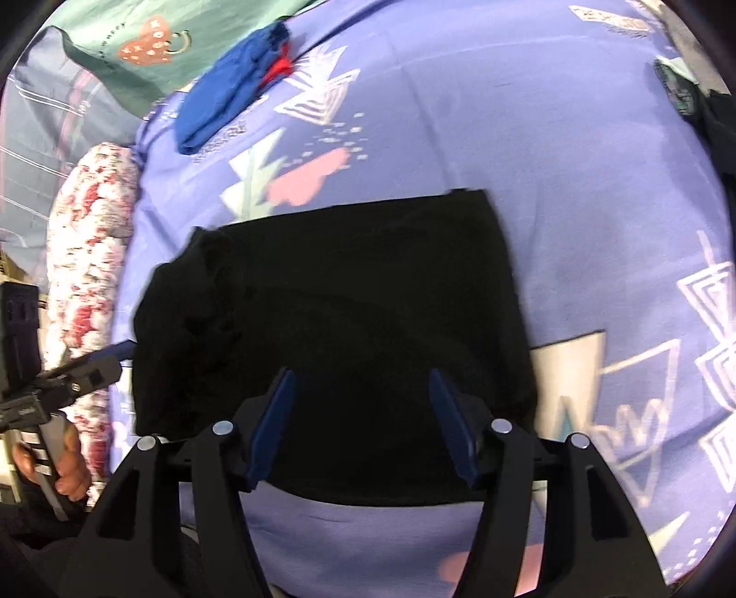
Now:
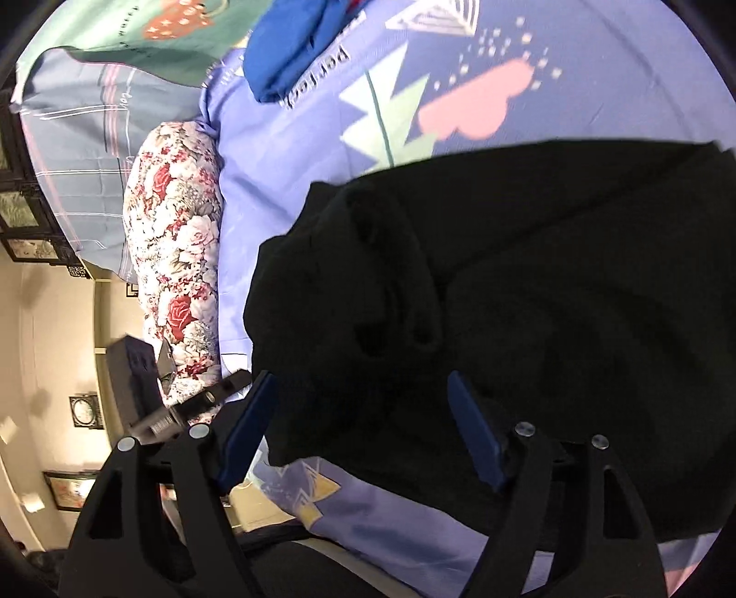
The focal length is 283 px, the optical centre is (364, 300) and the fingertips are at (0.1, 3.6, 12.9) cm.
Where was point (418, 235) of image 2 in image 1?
[244, 269]
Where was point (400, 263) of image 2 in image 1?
[229, 286]
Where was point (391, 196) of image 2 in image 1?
[234, 242]
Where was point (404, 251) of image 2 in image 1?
[232, 279]
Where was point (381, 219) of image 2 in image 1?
[228, 258]
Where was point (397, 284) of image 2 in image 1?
[225, 306]
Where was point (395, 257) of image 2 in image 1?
[226, 282]
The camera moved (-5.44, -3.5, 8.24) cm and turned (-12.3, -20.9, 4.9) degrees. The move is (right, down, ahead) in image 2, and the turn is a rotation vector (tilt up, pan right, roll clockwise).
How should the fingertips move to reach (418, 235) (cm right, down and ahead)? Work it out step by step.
In image 1: (244, 269)
Lens distortion: too large to triangulate
Depth by eye ≈ 16.7 cm
Right of the camera ≈ 3.3 cm
Down from the camera ≈ -4.0 cm
Offset = (right, down, depth) - fingertips = (3.3, -4.0, 16.7) - (0.1, 3.6, 12.9) = (3.2, -7.6, 3.8) cm
Between the fingers? no
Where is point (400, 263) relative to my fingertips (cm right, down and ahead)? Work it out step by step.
In image 1: (229, 286)
Lens distortion: too large to triangulate
Depth by eye ≈ 16.7 cm
Right of the camera = (x - centre x) · depth / focal length = (400 - 364) · 16.7 / 283 = 2.1 cm
Down from the camera = (y - centre y) · depth / focal length = (263 - 300) · 16.7 / 283 = -2.2 cm
Offset = (right, down, depth) - fingertips = (2.1, -2.2, 16.7) - (0.1, 3.6, 12.9) = (2.0, -5.8, 3.8) cm
Between the fingers? no
